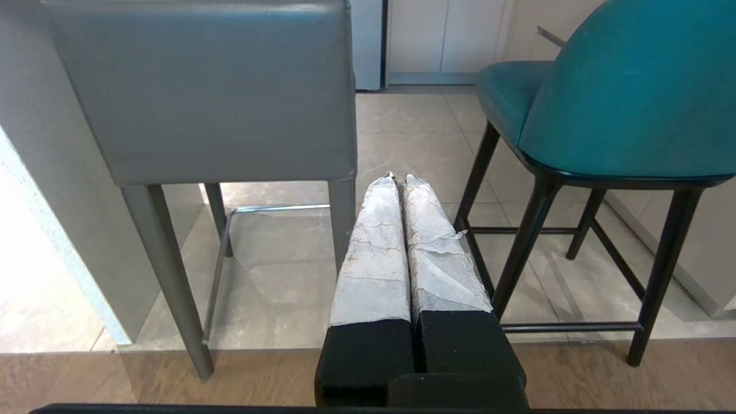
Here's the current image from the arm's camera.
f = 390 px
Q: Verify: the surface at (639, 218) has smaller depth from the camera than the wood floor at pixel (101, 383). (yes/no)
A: No
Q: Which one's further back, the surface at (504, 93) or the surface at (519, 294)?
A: The surface at (519, 294)
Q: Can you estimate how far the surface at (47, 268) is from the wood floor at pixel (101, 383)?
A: About 19.4 in
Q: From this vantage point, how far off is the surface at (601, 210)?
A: About 55.7 in
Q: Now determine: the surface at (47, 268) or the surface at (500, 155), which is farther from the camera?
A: The surface at (500, 155)
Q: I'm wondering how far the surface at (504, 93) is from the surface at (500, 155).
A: About 40.8 in
